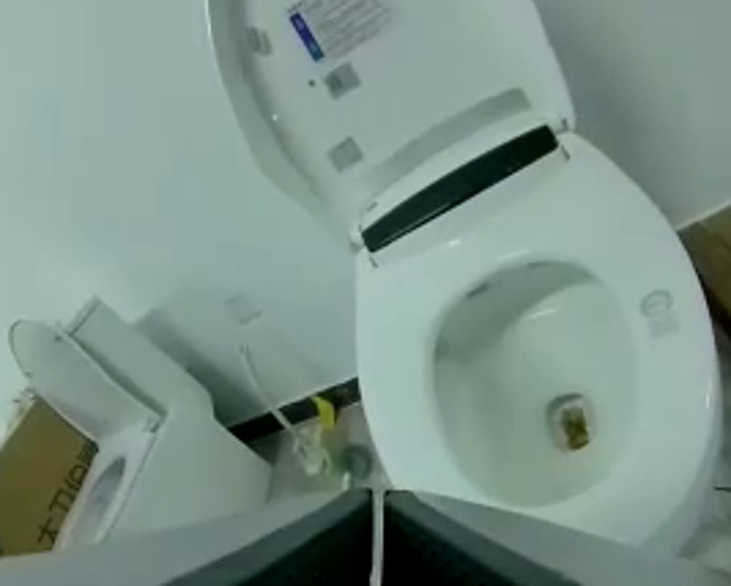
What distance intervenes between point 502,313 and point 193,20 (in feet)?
2.249

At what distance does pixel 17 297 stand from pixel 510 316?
51.43 inches

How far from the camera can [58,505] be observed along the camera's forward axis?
87.6cm

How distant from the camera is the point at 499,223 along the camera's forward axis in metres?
0.500

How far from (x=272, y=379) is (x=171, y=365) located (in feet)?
0.884

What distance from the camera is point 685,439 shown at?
22.8 centimetres

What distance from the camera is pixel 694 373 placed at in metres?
0.247

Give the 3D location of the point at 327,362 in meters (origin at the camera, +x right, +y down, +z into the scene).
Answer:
(-0.099, 0.178, 1.045)

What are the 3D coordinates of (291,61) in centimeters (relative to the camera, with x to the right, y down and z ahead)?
(-11.1, -34.0, 56.3)

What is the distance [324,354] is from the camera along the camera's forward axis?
1029mm

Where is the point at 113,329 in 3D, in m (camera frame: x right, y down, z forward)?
(-0.617, 0.089, 0.933)

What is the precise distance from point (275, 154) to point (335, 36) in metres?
0.192

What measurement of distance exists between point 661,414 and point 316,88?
581 millimetres

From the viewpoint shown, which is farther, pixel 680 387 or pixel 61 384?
pixel 61 384

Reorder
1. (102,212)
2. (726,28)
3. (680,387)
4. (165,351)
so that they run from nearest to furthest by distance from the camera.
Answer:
(680,387) → (726,28) → (102,212) → (165,351)

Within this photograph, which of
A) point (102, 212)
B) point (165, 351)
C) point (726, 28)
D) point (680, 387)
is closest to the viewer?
point (680, 387)

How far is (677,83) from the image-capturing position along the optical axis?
1.861 ft

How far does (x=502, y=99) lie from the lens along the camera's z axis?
52.7cm

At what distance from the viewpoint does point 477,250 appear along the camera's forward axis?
1.674 feet

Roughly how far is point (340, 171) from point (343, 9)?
23.5 centimetres

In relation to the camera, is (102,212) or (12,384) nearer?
(102,212)

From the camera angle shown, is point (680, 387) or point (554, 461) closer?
point (680, 387)

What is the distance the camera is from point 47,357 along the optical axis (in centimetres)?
89.9
